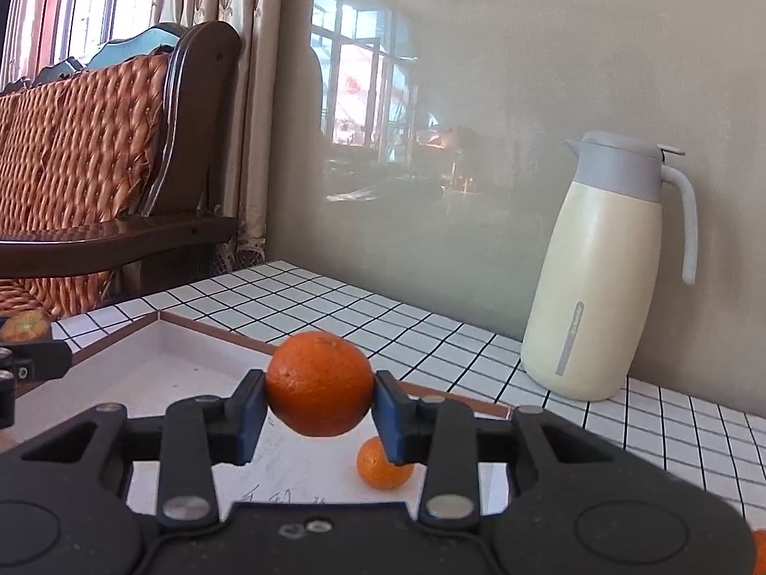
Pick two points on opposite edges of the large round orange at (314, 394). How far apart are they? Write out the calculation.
True size ≈ 3.2 cm
Edges: (296, 430), (342, 339)
Apparent size = √((342 - 296)² + (430 - 339)²) = 102 px
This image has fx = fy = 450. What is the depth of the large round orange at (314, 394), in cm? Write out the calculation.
Depth = focal length · true size / apparent size = 450 · 3.2 / 102 = 14.1 cm
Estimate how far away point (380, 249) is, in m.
0.695
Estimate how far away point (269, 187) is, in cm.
81.3
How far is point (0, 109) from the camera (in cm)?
133.1
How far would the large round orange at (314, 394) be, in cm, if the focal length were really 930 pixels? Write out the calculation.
Depth = focal length · true size / apparent size = 930 · 3.2 / 102 = 29.2 cm
